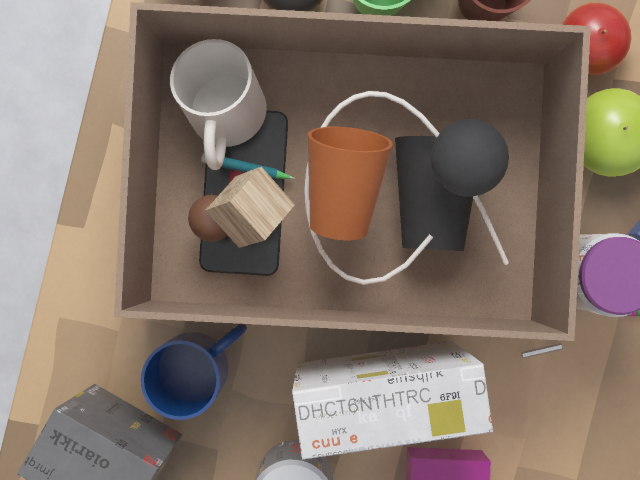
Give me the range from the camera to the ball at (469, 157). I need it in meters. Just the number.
0.966
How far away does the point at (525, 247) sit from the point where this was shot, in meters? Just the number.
1.123
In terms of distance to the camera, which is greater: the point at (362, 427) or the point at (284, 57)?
point at (284, 57)
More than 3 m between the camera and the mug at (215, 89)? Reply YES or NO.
NO.
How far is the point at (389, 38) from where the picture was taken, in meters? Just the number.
1.029
